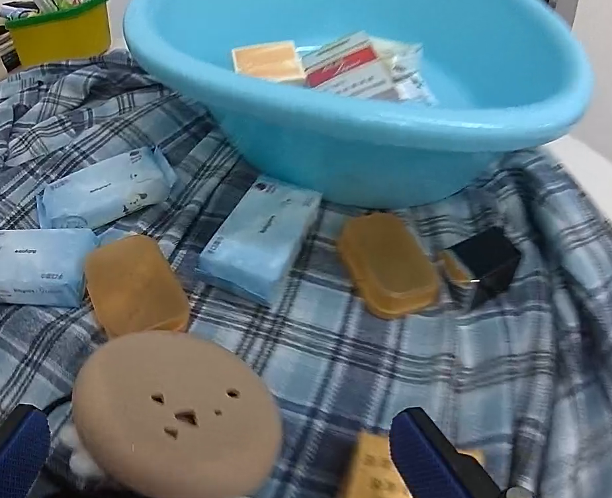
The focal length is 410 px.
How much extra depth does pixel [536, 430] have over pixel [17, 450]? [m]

0.086 meters

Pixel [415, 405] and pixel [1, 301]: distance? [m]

0.226 meters

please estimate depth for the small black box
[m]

0.202 meters

